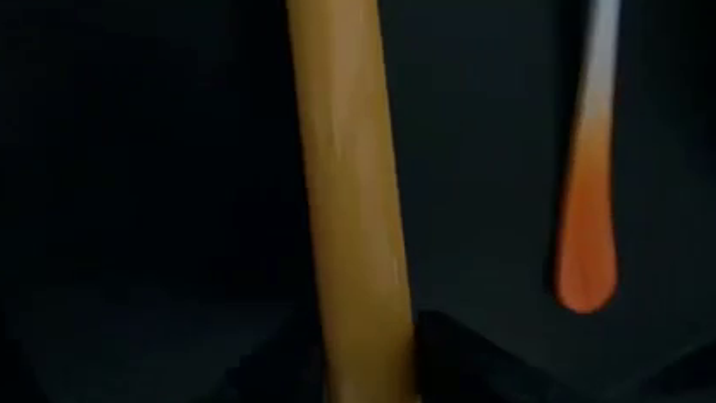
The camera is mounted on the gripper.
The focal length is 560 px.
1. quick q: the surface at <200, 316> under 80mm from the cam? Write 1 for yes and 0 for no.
0
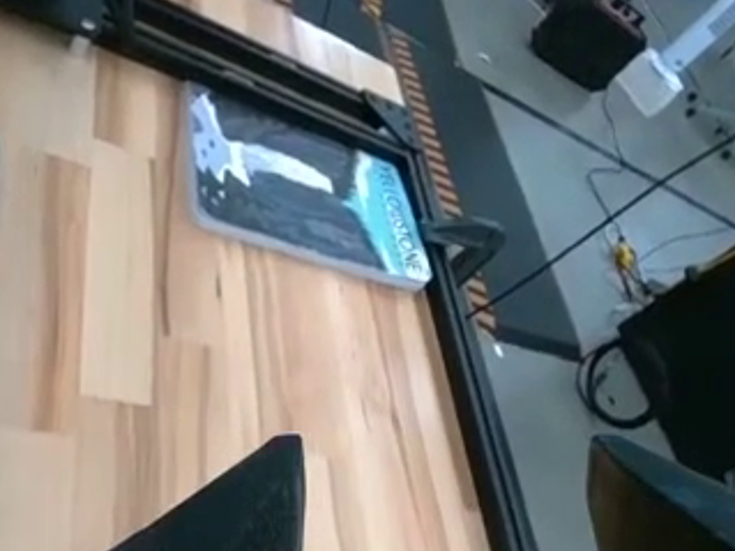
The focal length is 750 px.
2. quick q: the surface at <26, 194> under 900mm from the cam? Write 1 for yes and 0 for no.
1
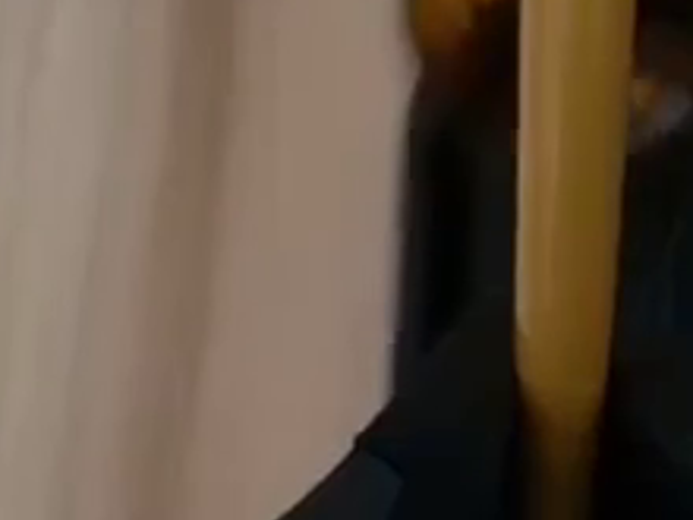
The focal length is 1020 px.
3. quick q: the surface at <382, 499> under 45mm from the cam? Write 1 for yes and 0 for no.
0
